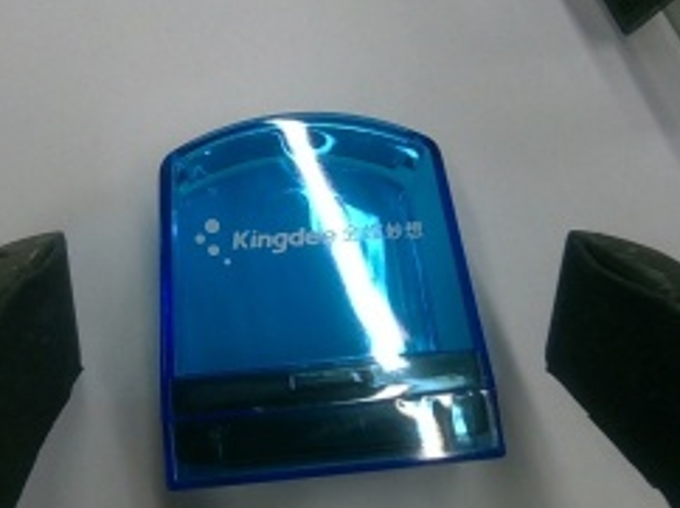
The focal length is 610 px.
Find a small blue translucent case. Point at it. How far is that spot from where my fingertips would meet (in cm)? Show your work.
Where the fingertips would meet: at (316, 327), depth ~ 11.2 cm
Small blue translucent case: at (330, 377), depth ~ 9.2 cm
Forward = object depth - fingertip depth = 9.2 - 11.2 = -2.0 cm
Right of the fingertips ~ 0.0 cm
Down from the fingertips ~ 0.6 cm
Distance = sqrt(forward**2 + right**2 + down**2) = sqrt((-2.0)**2 + 0.0**2 + 0.6**2) = 2.1 cm
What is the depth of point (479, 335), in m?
0.095
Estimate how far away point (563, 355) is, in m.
0.092
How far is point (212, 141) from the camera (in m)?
0.103
